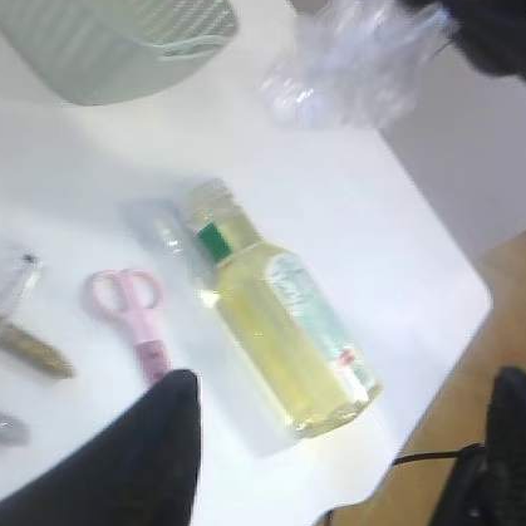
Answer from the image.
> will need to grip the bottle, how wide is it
71 mm
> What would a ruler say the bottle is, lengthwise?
200 mm
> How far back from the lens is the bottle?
433 mm
